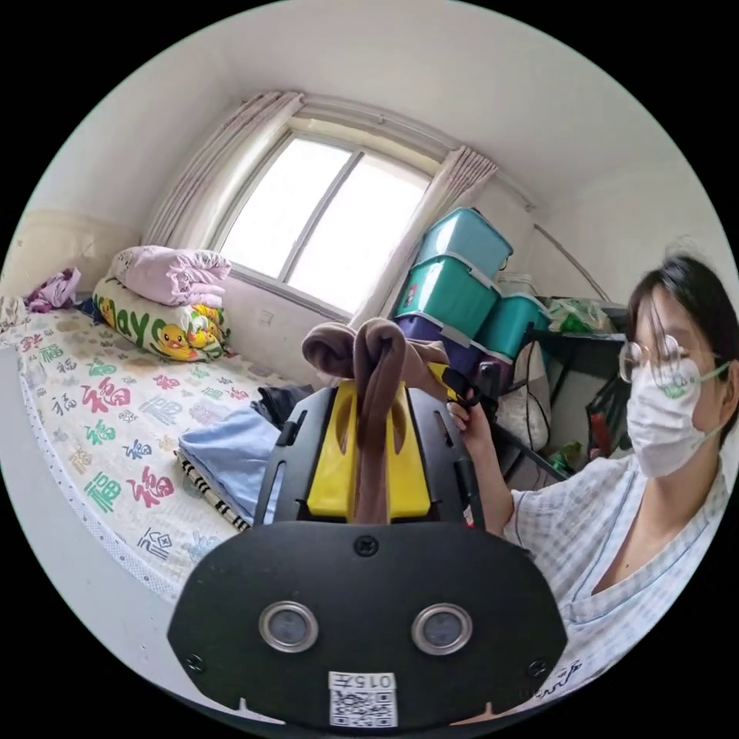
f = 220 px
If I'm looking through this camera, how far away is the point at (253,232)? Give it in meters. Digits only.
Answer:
1.42
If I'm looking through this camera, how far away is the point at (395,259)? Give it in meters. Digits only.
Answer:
1.23
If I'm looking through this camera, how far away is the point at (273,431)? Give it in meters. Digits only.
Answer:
0.65
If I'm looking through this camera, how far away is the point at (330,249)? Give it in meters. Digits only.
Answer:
1.51
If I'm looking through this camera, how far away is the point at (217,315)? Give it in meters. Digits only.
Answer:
1.11
